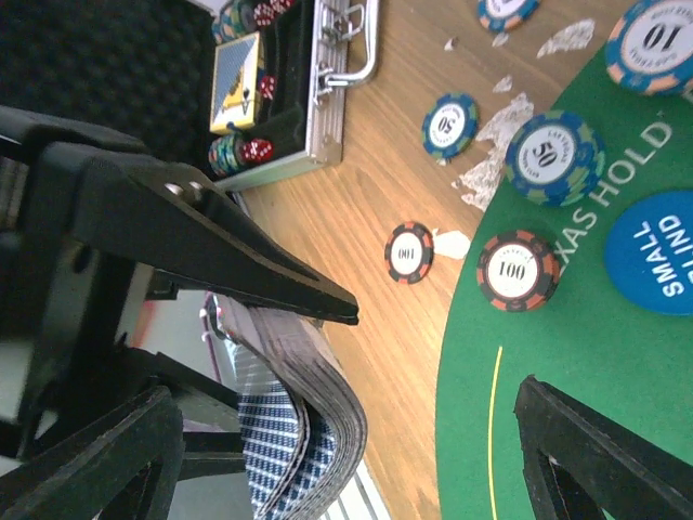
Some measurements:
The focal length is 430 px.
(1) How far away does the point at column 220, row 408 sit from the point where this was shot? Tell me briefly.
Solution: Around 15.2 cm.
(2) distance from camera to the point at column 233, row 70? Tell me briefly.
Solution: That's 43.3 cm.
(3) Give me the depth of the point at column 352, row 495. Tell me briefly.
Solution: Depth: 30.4 cm.
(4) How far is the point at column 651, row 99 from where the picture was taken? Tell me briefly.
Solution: Roughly 17.4 cm.
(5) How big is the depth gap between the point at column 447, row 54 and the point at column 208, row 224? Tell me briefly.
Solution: 15.5 cm behind.
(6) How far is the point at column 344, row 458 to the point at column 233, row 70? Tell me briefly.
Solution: approx 42.6 cm
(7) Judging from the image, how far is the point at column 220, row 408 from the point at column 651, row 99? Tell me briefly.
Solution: About 21.2 cm apart.
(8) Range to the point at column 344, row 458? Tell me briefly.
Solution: Close to 10.4 cm.
